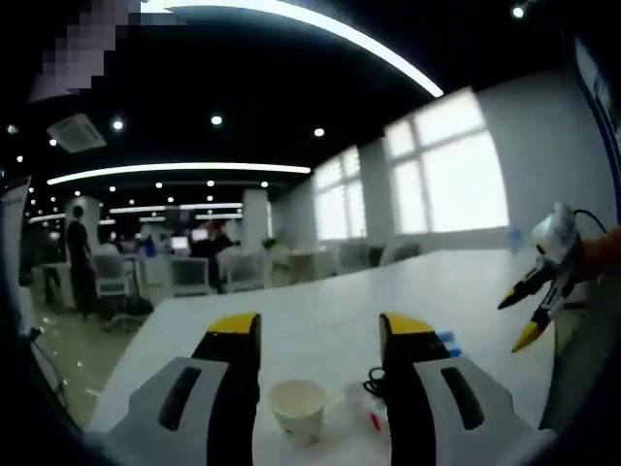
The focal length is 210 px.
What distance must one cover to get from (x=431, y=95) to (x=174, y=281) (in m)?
4.031

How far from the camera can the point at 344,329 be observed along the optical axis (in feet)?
1.710

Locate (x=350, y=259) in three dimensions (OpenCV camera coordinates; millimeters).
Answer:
(425, 428, 2692)

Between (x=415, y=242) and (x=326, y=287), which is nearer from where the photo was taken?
(x=326, y=287)

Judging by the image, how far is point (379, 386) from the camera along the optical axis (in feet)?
0.668

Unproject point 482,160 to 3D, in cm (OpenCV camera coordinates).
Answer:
(194.2, -78.9, 177.0)

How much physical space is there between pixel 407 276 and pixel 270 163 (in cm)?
383.7

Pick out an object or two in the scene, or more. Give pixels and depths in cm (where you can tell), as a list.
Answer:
- white paper cup [298, 408]
- white table [320, 316]: 64.8 cm

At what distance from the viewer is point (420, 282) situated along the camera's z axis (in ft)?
2.887

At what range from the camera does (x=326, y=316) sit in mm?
644

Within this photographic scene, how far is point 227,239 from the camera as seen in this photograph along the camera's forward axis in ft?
7.715

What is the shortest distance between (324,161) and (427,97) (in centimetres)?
278.2

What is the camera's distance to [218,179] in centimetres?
478.4

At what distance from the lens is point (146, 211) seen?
13.897 feet

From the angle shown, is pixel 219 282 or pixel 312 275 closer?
pixel 219 282

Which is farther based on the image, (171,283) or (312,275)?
(312,275)

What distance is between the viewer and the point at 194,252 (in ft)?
6.589

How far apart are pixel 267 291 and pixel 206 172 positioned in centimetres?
478.2
